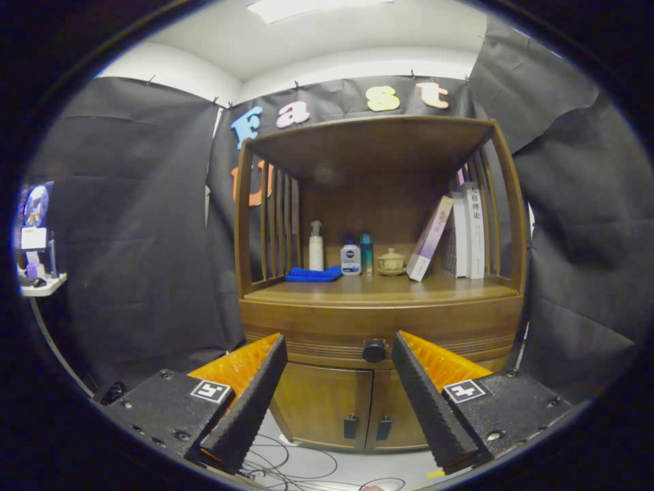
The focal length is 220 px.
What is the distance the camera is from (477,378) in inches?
2.49

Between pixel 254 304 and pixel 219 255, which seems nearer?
pixel 254 304

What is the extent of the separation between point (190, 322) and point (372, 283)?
3.797 feet

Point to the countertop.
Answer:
(379, 289)

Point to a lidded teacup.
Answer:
(391,262)

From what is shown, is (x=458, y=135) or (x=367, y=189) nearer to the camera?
(x=458, y=135)

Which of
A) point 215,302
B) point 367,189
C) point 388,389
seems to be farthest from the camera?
point 215,302

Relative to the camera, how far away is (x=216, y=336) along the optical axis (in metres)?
1.198

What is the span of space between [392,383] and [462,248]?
423 millimetres

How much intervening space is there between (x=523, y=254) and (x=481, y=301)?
0.135 m

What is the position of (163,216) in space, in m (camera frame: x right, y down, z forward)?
(-0.937, -0.190, 0.978)

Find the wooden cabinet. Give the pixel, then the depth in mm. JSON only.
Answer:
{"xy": [379, 320], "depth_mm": 362}

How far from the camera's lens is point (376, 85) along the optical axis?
40.71 inches

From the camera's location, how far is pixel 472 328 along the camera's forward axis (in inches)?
12.28

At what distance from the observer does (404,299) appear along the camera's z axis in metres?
0.374

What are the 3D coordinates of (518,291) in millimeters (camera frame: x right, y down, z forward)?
(364, 102, 290)

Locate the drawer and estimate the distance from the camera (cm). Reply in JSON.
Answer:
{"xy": [324, 334], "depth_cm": 39.5}

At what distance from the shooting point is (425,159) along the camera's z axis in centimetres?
56.7

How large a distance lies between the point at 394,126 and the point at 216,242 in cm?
125.3

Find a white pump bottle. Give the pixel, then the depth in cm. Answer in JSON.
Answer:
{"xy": [316, 247], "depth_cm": 81.2}

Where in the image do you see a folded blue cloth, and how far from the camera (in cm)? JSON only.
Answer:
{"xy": [313, 273], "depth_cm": 68.8}

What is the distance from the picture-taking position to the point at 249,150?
19.82 inches

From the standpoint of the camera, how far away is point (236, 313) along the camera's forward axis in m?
1.315
